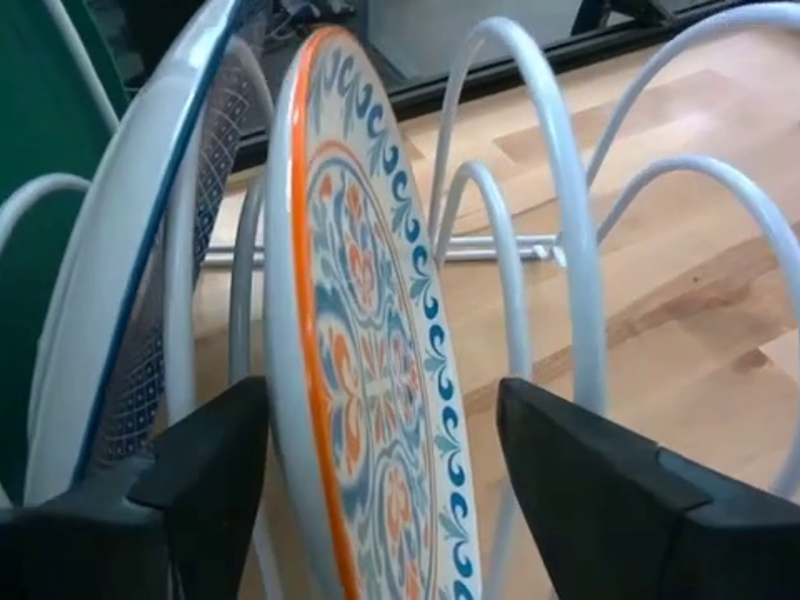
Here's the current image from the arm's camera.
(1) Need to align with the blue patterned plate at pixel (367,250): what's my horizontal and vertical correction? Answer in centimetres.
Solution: Left: 0.1 centimeters, then up: 1.5 centimeters.
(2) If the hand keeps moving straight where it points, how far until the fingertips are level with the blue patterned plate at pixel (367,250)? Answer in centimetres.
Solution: 6.0 centimeters.
